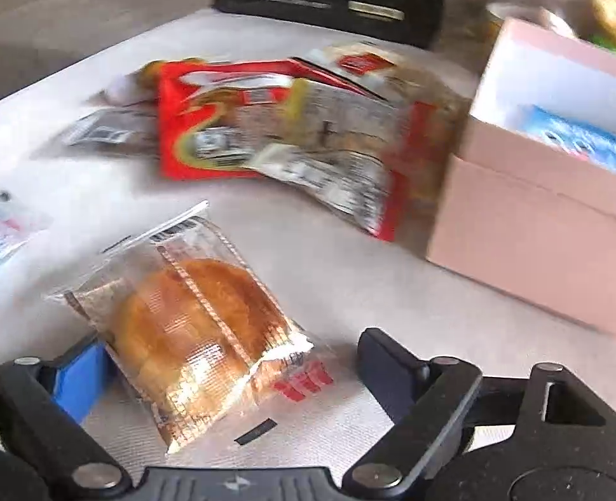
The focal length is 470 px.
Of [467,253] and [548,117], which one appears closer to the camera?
[467,253]

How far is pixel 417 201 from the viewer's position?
0.727 feet

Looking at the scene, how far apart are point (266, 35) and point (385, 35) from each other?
113mm

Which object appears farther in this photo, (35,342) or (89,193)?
(89,193)

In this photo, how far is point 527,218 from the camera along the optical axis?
16.5cm

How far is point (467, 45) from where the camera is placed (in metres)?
0.414

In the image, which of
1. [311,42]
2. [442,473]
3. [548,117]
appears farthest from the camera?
[311,42]

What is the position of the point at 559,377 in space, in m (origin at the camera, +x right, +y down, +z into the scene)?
(0.052, 0.026, 0.085)

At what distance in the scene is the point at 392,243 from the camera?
0.688ft

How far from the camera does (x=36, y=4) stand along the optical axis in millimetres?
732

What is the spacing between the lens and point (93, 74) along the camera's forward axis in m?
0.327

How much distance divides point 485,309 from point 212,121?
16.6 cm

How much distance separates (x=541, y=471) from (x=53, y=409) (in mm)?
78

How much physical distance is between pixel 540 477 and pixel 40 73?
0.848 metres

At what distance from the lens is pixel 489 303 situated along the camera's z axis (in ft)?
0.616

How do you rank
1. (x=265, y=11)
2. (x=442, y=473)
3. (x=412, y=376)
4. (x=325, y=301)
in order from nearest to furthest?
(x=442, y=473) → (x=412, y=376) → (x=325, y=301) → (x=265, y=11)

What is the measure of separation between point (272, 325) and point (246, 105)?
6.38 inches

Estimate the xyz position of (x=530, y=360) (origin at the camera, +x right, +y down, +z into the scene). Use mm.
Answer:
(88, 43, 167)

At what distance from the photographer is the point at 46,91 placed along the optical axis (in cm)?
30.3

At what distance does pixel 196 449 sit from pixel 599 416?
0.332 feet

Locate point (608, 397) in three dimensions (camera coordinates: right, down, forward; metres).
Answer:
(0.120, 0.058, 0.153)

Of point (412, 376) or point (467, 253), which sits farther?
point (467, 253)

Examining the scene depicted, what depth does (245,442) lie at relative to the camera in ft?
0.429
